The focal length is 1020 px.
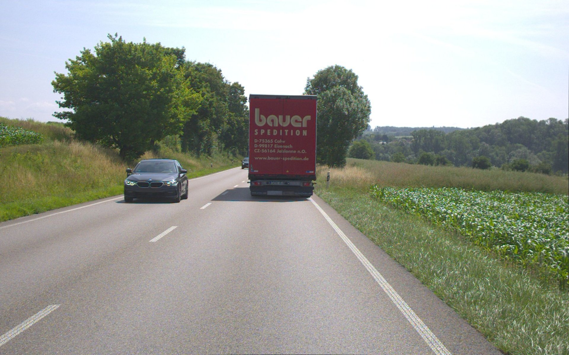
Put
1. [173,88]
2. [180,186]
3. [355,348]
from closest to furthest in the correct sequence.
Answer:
[355,348] → [180,186] → [173,88]

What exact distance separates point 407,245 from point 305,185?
2352 cm

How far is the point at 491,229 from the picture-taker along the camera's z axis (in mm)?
26370

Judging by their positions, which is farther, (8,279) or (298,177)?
(298,177)

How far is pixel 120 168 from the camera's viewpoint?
5528 centimetres

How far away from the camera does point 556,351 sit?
7791 mm

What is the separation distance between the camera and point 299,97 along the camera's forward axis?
37.4 meters

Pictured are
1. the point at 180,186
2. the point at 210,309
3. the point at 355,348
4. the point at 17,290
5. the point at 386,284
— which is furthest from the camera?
the point at 180,186

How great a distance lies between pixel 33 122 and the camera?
63432mm

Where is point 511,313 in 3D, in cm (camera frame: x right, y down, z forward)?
(208, 127, 927)

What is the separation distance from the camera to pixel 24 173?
38263 mm

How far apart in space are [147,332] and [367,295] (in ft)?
10.6

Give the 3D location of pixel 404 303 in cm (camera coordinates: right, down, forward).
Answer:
(129, 136, 1074)

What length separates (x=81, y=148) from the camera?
5454 centimetres

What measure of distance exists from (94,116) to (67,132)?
1.99 meters

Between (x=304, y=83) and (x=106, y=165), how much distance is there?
749 inches

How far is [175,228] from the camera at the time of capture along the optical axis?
2111 cm

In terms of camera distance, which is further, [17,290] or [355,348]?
[17,290]

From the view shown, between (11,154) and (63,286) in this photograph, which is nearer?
(63,286)

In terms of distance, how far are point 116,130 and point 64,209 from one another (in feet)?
126

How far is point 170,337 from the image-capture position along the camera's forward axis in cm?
857

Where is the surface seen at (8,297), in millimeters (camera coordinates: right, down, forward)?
(-2963, 1331, 10963)

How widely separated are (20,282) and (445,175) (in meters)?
48.9
